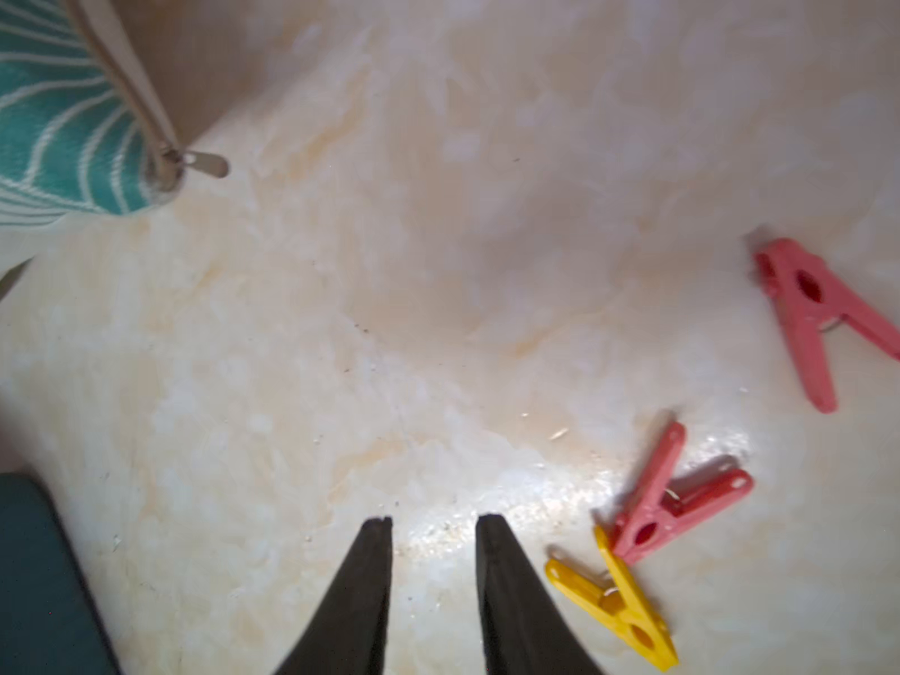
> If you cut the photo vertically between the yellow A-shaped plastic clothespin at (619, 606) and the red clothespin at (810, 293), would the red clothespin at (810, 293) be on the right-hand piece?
Yes
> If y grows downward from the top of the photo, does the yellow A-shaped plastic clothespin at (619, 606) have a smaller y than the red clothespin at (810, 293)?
No
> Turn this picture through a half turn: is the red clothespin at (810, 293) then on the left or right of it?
Left
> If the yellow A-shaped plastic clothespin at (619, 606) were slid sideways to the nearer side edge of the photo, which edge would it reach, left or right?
Right
